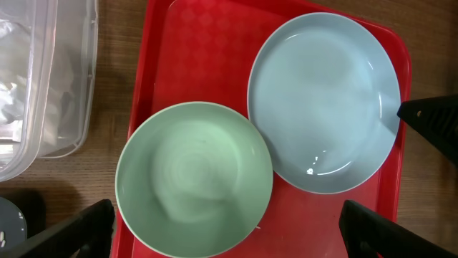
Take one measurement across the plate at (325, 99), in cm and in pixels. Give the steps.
True size ~ 18.4 cm
Edge pixels: (287, 22), (363, 181)
Size in pixels = sqrt((363 - 287)**2 + (181 - 22)**2) = 176 px
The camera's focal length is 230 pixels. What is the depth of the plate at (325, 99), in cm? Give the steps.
Depth = focal length * true size / size in pixels = 230 * 18.4 / 176 = 24.0 cm
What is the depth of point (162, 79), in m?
0.214
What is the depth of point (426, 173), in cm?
30.5
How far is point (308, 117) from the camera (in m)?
0.253
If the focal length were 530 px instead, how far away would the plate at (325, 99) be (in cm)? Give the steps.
Depth = focal length * true size / size in pixels = 530 * 18.4 / 176 = 55.4 cm
